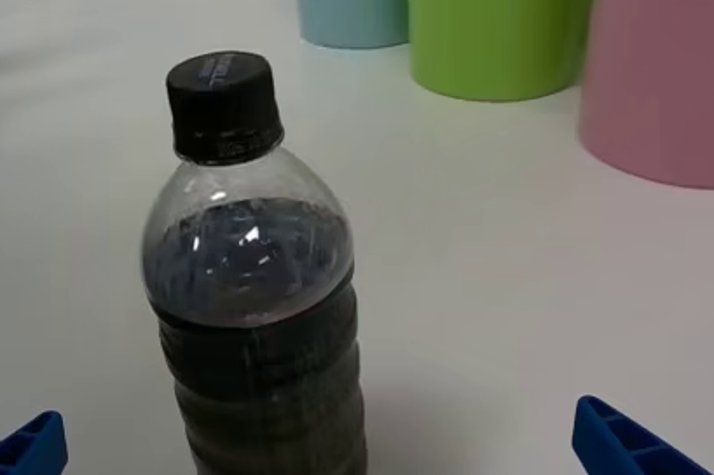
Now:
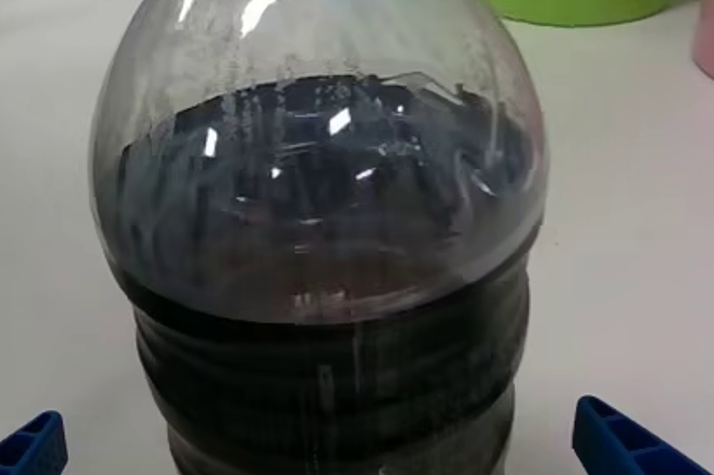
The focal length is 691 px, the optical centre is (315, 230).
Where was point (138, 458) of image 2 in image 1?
[153, 422]
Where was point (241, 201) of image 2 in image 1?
[208, 271]
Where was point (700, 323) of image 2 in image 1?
[530, 334]
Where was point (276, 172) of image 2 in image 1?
[221, 264]
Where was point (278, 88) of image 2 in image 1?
[222, 229]
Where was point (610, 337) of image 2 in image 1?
[468, 344]
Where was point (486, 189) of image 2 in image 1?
[312, 269]
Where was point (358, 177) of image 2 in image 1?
[254, 266]
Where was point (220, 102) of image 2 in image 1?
[199, 234]
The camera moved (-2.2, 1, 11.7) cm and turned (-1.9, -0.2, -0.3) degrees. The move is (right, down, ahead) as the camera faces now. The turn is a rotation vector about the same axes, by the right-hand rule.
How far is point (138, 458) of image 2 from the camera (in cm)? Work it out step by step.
In image 1: (153, 422)
Lens distortion: small
Without the rotation = (153, 422) rotated by (1.9, 0.2, 0.3) degrees = (156, 397)
Disparity in y = 397 - 458 = -61 px
Pixels from centre = 397 - 230 = 167 px
Depth = (focal length * move down - pixels from centre * move ahead) / disparity = (691 * 1 - 167 * 11.7) / (-61) = (691 - 1953.9) / (-61) = -1262.9 / (-61) = 20.7 cm
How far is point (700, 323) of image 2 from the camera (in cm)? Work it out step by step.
In image 1: (530, 334)
Lens distortion: small
Without the rotation = (530, 334) rotated by (1.9, 0.2, 0.3) degrees = (531, 312)
Disparity in x = 531 - 700 = -169 px
Pixels from centre = 531 - 315 = 216 px
Depth = (focal length * move right - pixels from centre * move ahead) / disparity = (691 * (-2.2) - 216 * 11.7) / (-169) = (-1520.2 - 2527.2) / (-169) = -4047.4 / (-169) = 23.9 cm
